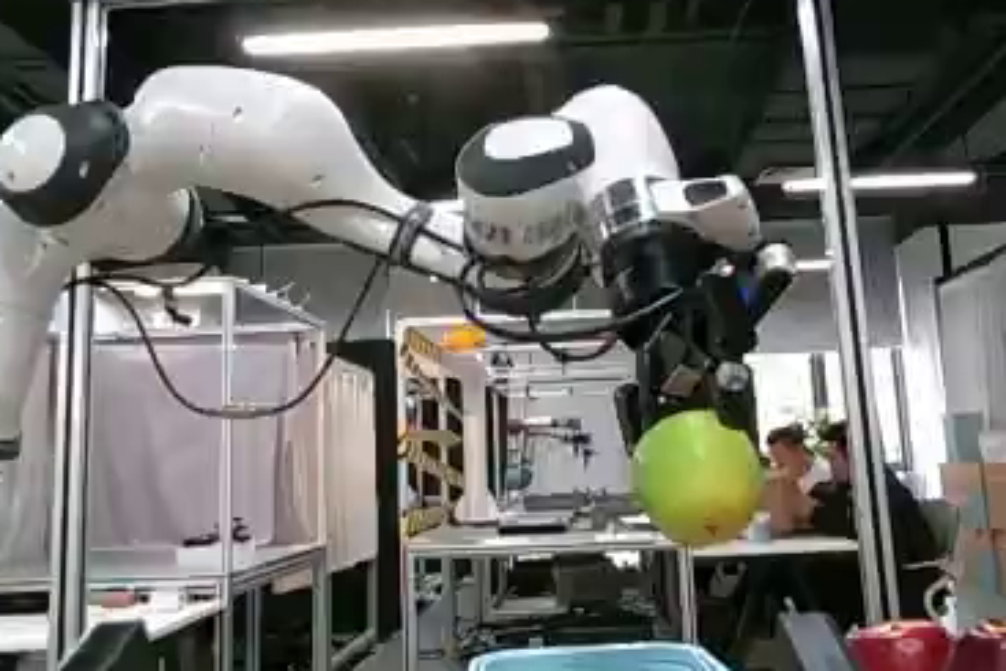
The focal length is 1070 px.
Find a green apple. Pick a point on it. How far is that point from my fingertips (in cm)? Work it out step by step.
Where the fingertips would meet: at (474, 620), depth: about 15.6 cm
Green apple: at (697, 469), depth: about 69.0 cm
Forward = object depth - fingertip depth = 69.0 - 15.6 = 53.4 cm
Right of the fingertips: about 11.6 cm
Down from the fingertips: about 8.9 cm
Distance = sqrt(forward^2 + right^2 + down^2) = sqrt(53.4^2 + 11.6^2 + 8.9^2) = 55.4 cm
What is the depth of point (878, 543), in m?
1.449
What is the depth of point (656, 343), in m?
0.735
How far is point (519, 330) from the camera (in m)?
0.865
